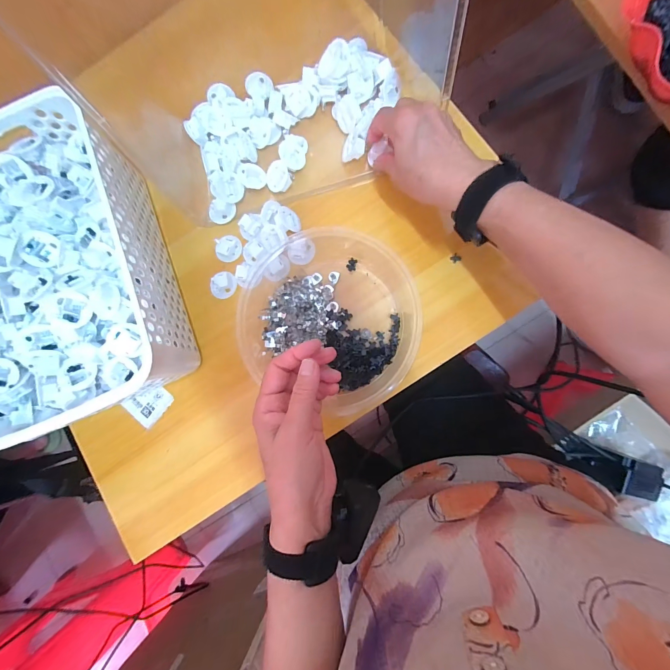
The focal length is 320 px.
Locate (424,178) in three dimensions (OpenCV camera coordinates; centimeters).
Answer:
(7.8, -13.7, 28.1)

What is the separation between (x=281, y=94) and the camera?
1.259ft

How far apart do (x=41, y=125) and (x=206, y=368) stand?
30.1cm

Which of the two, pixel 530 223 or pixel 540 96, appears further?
pixel 540 96

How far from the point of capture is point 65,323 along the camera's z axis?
0.29m

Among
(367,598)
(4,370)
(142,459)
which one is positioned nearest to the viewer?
(367,598)

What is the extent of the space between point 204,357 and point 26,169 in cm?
26.2

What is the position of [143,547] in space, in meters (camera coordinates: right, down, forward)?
(-0.218, 0.241, 0.365)

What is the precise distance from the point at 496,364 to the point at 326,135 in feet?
2.14

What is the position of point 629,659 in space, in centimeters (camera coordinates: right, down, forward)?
(14.6, 16.1, 15.9)

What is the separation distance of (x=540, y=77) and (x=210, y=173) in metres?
0.87

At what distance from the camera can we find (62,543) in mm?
925

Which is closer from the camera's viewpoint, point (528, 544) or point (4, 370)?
point (528, 544)

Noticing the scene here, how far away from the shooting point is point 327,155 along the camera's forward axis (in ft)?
1.27

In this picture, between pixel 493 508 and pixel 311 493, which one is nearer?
pixel 311 493

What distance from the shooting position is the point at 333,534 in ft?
0.88

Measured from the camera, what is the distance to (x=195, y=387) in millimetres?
380

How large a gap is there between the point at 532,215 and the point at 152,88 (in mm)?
439

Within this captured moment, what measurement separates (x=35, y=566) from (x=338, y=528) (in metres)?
1.12

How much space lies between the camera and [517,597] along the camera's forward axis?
0.22 m

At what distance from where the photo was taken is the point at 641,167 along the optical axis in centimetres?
57.9

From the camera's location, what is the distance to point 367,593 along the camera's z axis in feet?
0.91

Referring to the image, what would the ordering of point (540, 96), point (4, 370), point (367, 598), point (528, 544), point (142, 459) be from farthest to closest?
point (540, 96) > point (142, 459) > point (4, 370) > point (367, 598) > point (528, 544)
